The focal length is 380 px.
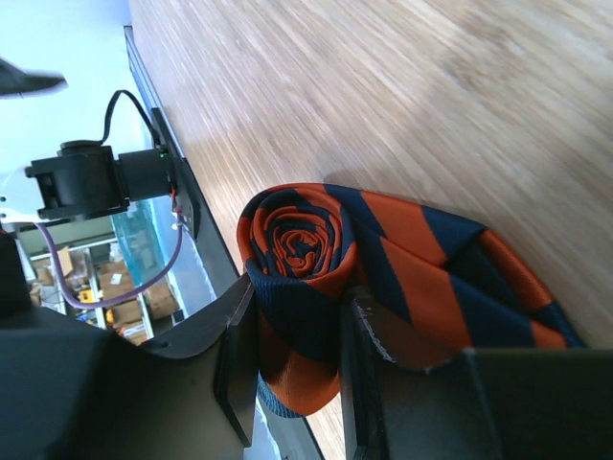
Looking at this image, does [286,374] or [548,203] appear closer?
[548,203]

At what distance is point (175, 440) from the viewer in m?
0.061

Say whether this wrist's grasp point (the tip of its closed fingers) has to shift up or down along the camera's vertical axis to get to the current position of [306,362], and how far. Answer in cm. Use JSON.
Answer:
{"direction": "down", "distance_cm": 2.6}

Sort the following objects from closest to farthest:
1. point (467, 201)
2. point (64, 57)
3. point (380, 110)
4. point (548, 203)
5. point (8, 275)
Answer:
point (548, 203), point (467, 201), point (380, 110), point (8, 275), point (64, 57)

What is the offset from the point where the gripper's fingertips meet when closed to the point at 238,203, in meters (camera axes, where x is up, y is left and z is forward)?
(0.039, 0.054, 0.158)

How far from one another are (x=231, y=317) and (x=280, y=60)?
14.4 cm

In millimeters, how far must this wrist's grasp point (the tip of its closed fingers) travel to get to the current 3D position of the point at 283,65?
106

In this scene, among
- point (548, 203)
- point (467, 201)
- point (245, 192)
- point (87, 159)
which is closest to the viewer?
point (548, 203)

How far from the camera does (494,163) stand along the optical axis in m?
0.099

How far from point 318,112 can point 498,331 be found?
11.5cm

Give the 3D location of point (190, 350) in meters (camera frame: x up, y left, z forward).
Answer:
(-0.022, 0.021, 0.067)

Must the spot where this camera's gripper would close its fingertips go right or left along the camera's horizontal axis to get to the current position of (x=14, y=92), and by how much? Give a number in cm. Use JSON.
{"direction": "left", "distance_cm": 9.0}

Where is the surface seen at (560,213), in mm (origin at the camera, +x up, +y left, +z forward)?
(4, -59, 87)

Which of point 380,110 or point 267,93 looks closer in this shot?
point 380,110

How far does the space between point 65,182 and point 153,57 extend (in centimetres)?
19.6

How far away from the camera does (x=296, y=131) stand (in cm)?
19.1

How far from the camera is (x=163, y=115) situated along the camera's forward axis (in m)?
0.515

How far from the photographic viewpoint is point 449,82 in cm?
10.5

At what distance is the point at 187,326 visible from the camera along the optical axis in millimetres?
84

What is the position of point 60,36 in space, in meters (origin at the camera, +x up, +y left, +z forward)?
(0.301, 0.387, 0.581)

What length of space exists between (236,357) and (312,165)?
113 mm

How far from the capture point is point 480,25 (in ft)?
0.305

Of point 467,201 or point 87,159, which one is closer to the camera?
point 467,201

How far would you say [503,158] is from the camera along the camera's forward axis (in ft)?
0.316

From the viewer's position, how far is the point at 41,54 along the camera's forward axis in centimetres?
58.6

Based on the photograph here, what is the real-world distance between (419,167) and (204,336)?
0.279 ft

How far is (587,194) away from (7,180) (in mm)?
501
